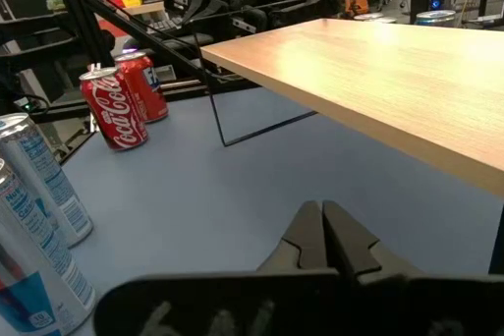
### 10 cm: is the red can at (105, 89) wider than that? Yes or no?
No.

### So how long's the red can at (105, 89)?
13 cm.

